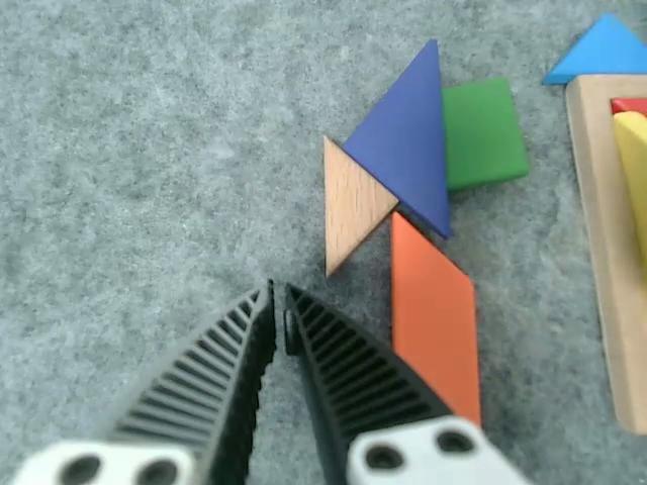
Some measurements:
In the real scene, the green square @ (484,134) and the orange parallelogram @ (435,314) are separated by 5.9 centimetres, point to point.
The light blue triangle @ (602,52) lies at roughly 15.5 centimetres from the camera.
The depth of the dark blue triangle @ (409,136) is 13.6 centimetres.
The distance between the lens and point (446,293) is 12.9 centimetres.
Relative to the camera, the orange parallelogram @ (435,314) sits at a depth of 12.8 centimetres.
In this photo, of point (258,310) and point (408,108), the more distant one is point (408,108).
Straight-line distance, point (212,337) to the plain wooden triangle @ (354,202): 5.7 centimetres.
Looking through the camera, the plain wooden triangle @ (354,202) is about 13.5 centimetres away.
